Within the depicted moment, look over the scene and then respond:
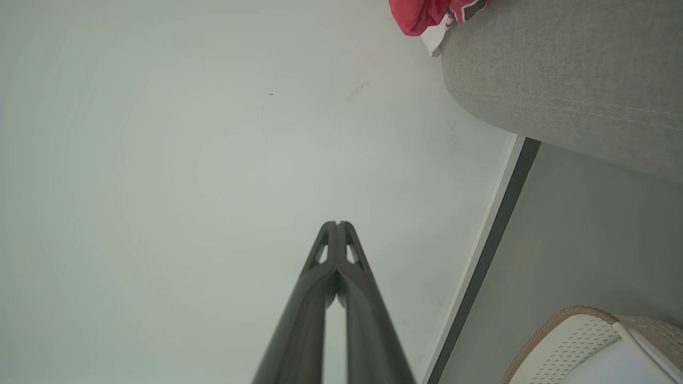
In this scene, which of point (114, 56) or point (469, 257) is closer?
point (114, 56)

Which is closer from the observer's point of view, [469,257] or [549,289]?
[549,289]

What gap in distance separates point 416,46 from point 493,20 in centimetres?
28.1

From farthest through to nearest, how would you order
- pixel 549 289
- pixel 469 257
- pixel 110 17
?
pixel 469 257
pixel 549 289
pixel 110 17

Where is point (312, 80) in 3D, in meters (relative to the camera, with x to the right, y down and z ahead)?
(-0.053, -0.255, 0.491)

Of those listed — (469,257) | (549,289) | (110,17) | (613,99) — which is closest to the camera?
(613,99)

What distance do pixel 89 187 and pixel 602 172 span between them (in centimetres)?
103.2

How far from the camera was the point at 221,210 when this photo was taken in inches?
23.55

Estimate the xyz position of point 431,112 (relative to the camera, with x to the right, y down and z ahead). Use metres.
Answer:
(0.189, -0.210, 0.531)

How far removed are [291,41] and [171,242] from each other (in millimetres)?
531

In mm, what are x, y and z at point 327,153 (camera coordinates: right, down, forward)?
(-27, -129, 555)

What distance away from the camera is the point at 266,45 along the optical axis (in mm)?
461

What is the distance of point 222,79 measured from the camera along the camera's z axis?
0.480 meters

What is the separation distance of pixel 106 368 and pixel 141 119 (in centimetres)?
86.7

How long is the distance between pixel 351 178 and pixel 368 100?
166mm

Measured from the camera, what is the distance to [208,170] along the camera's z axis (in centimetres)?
55.5

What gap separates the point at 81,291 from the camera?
674mm

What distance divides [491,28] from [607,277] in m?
0.464

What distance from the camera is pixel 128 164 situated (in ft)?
1.757

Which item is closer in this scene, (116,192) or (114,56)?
(114,56)

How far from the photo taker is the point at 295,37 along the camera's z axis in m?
0.458

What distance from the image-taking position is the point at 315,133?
53.5cm

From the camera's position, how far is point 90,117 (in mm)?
488
